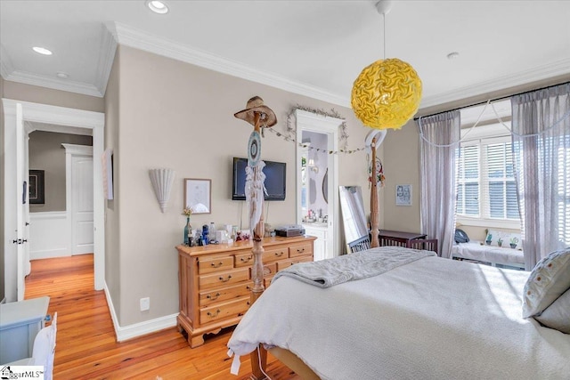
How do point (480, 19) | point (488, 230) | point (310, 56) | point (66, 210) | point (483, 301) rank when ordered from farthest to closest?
point (66, 210)
point (488, 230)
point (310, 56)
point (480, 19)
point (483, 301)

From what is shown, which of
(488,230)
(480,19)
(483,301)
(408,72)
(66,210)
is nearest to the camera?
(483,301)

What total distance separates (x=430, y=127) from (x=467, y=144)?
1.00 meters

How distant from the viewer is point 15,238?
2.83 metres

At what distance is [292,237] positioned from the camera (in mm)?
3236

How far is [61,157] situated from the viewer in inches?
234

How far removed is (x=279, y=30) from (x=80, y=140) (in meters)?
5.67

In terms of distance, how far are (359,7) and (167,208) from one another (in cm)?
250

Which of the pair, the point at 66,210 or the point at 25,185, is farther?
the point at 66,210

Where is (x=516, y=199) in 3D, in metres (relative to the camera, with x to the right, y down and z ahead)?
(3.56, 0.15, 4.21)

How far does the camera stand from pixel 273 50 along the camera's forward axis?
289cm

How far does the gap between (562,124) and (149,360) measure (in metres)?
4.86

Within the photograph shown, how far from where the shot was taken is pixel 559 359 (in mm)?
917

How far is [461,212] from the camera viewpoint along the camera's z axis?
476 centimetres

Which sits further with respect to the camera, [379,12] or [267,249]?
[267,249]

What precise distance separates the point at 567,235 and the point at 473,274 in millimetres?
2206

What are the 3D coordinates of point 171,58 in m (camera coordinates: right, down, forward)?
(-1.16, -1.35, 2.79)

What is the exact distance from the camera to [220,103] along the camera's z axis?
3.11 meters

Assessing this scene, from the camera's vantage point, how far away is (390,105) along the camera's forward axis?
201cm

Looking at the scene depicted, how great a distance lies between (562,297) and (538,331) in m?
0.21

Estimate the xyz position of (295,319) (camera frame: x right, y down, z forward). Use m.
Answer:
(0.06, 0.73, 1.54)

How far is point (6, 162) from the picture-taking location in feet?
10.2

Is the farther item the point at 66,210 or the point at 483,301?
the point at 66,210
